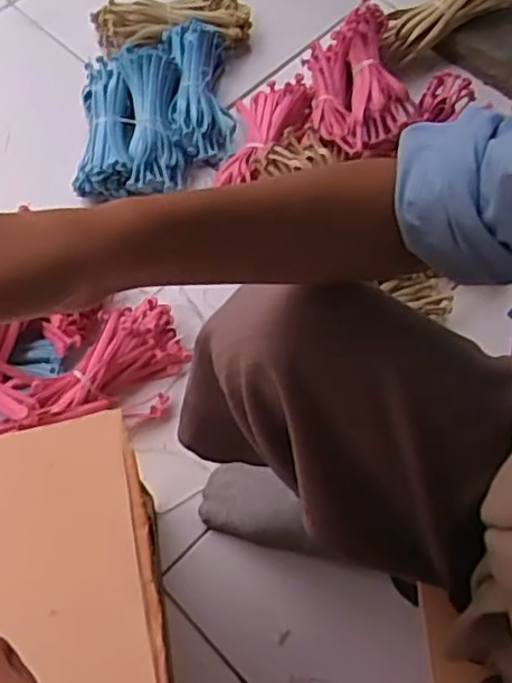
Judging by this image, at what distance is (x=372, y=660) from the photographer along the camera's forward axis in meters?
0.700

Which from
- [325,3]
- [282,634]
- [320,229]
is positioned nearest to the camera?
[320,229]

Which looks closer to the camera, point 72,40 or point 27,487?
point 27,487

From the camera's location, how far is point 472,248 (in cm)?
36.0

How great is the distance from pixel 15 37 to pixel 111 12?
18.6 cm

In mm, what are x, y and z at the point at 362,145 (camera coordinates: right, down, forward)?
(126, -231, 841)

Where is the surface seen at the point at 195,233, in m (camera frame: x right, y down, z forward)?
(-0.026, -0.046, 0.303)

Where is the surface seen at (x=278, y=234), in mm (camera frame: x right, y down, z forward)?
(11, -51, 335)

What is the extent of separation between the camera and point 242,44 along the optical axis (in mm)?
977

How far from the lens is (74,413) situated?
0.751 meters

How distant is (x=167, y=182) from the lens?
0.860 metres

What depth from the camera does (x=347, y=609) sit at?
727 mm

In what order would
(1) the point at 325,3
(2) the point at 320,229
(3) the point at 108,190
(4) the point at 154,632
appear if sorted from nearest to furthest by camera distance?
(2) the point at 320,229, (4) the point at 154,632, (3) the point at 108,190, (1) the point at 325,3

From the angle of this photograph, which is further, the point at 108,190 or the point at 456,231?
the point at 108,190

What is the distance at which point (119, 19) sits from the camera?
965 millimetres

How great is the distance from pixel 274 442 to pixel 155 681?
177 mm

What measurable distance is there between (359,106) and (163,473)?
488 millimetres

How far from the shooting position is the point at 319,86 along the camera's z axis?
3.007 feet

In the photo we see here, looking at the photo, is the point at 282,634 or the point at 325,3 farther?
the point at 325,3

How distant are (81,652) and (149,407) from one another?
34.4 cm

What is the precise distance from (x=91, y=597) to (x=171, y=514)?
0.892 feet

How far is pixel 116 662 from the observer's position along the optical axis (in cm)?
46.5

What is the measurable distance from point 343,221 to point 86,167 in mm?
573
